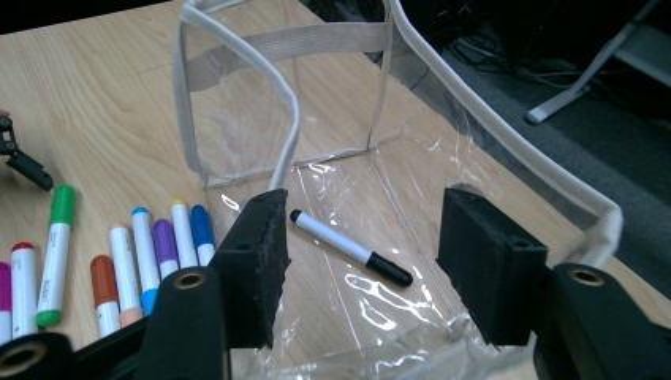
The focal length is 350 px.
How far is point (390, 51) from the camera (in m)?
0.30
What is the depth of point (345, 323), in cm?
30.8
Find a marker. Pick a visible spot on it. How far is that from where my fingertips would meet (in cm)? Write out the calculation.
Where the fingertips would meet: at (362, 210), depth ≈ 11.2 cm
Marker: at (393, 273), depth ≈ 32.9 cm
Forward = object depth − fingertip depth = 32.9 − 11.2 = 21.7 cm
Right of the fingertips ≈ 4.7 cm
Down from the fingertips ≈ 7.3 cm
Total distance = √(forward² + right² + down²) = √(21.7² + 4.7² + 7.3²) = 23.4 cm
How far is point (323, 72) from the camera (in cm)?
51.2
